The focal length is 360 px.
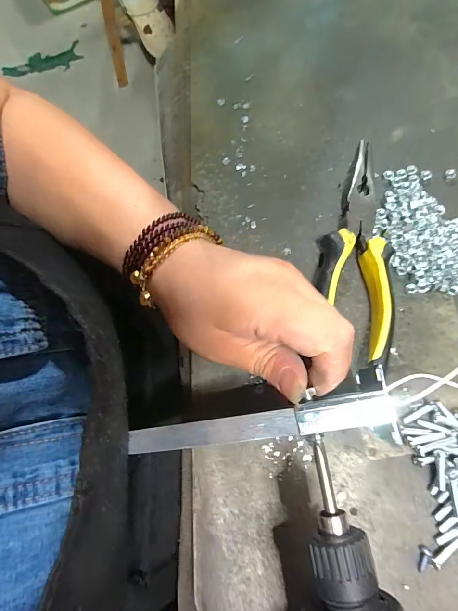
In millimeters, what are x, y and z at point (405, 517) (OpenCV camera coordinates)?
(111, 133, 224)

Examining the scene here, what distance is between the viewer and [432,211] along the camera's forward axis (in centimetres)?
27.4

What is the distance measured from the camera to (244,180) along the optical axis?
0.295m

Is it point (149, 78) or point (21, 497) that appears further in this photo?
point (149, 78)

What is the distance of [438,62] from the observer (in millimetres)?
317

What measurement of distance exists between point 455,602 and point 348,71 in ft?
1.306

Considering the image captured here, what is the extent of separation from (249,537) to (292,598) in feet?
0.132

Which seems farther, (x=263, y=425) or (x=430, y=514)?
(x=430, y=514)

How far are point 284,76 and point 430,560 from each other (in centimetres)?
38.2

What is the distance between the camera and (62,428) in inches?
6.76

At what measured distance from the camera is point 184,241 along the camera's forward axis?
212mm

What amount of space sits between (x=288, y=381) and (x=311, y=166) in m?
0.199

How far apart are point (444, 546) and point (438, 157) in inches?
11.20

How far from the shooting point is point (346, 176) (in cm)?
29.3

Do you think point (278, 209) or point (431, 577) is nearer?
point (431, 577)

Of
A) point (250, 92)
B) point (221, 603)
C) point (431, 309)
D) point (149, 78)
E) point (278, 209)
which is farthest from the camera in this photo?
point (149, 78)

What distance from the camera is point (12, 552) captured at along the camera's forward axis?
14.4 cm

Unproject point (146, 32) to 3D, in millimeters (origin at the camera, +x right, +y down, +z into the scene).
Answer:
(-257, -848, 1107)

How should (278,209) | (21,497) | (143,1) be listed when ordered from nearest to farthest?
(21,497)
(278,209)
(143,1)

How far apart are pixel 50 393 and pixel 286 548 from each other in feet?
0.559

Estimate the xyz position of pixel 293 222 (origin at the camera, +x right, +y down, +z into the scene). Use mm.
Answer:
(52, -66, 284)

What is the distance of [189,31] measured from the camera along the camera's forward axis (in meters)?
0.338

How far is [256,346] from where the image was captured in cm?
18.6
